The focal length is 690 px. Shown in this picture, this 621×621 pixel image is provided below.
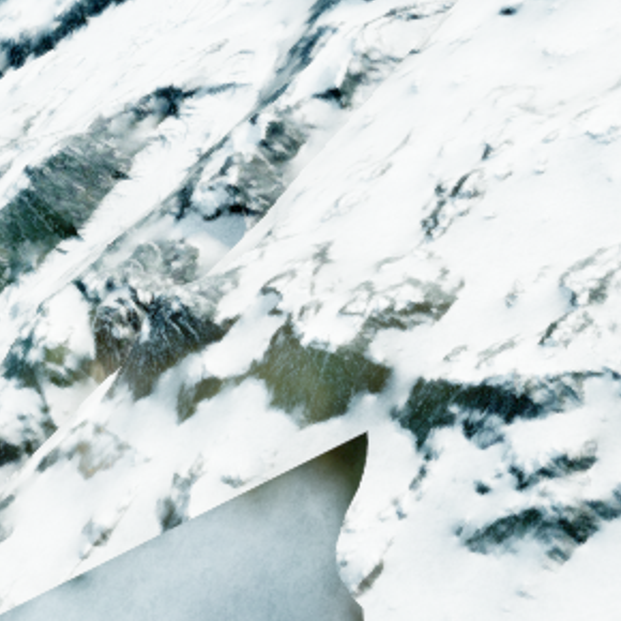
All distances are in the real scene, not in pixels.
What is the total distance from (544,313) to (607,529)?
536mm

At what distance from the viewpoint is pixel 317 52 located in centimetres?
308

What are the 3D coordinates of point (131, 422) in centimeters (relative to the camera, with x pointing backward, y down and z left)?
(-206, 35, 56)

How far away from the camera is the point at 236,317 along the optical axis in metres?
2.09

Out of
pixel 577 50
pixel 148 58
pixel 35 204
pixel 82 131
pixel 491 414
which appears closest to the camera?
pixel 491 414

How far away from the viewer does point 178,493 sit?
1828 millimetres

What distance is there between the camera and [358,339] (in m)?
1.87

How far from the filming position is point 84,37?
15.1 ft

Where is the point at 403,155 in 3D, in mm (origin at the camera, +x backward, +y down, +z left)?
(-2472, -479, -278)

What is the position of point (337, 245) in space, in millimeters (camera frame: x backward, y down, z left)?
(-2234, -182, -65)

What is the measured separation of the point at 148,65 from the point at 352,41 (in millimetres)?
1246

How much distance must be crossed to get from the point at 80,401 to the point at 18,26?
3.48 metres

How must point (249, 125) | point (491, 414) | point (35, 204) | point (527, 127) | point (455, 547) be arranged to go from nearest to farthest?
point (455, 547)
point (491, 414)
point (527, 127)
point (249, 125)
point (35, 204)

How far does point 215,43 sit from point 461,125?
1.69m

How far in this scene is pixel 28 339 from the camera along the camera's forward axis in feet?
7.96

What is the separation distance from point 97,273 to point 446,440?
151cm

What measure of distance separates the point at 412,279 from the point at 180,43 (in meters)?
2.45

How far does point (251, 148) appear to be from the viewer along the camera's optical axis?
9.23 feet

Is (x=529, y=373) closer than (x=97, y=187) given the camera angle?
Yes

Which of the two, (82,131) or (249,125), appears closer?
(249,125)

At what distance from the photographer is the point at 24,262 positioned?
10.2ft

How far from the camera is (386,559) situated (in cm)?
153

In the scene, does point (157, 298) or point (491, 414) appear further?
point (157, 298)
